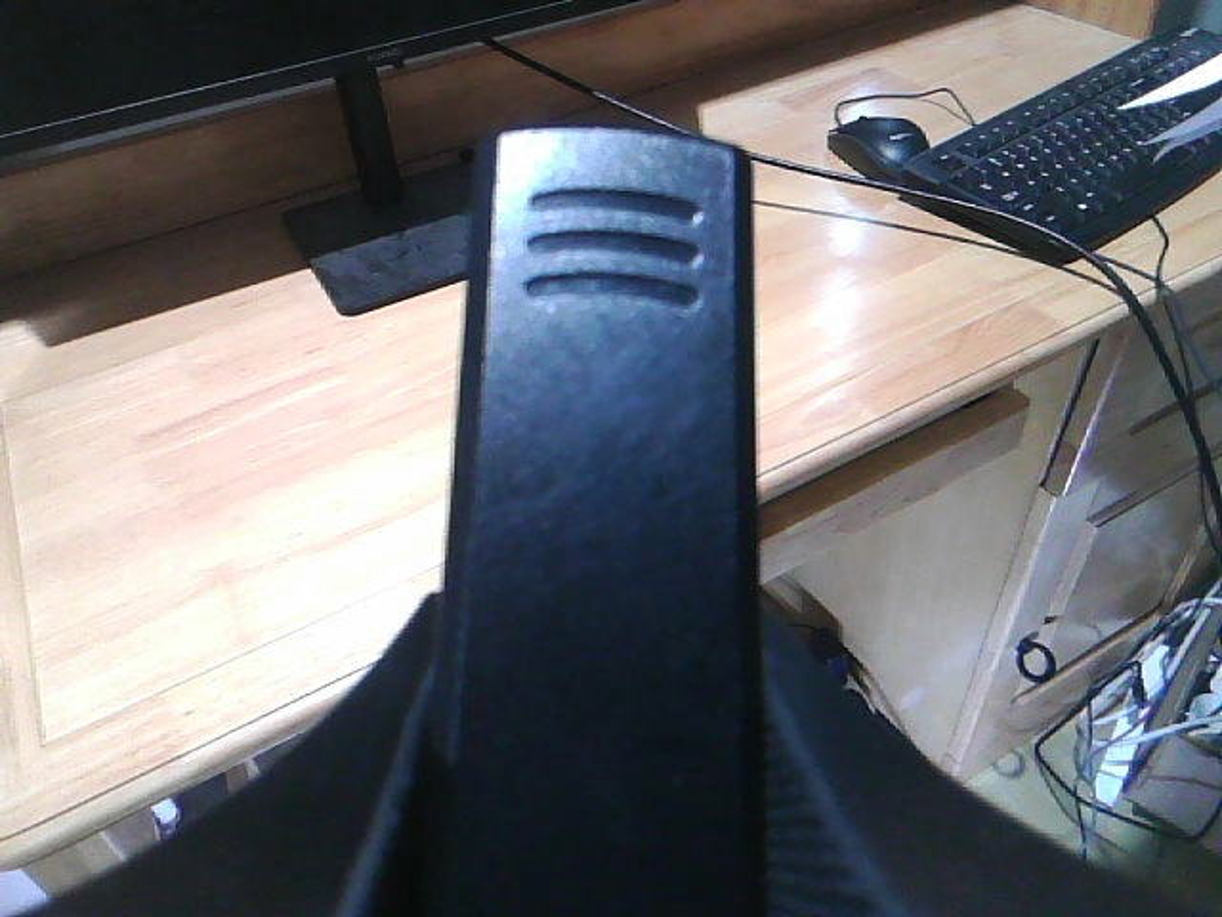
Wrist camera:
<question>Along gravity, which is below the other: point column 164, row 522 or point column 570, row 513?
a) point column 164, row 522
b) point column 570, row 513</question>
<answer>a) point column 164, row 522</answer>
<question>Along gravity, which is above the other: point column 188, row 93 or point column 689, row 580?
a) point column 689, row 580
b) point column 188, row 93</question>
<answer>a) point column 689, row 580</answer>
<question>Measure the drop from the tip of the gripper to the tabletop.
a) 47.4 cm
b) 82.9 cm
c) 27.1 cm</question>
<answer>c) 27.1 cm</answer>
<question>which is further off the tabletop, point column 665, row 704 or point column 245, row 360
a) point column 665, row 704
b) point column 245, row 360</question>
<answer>a) point column 665, row 704</answer>
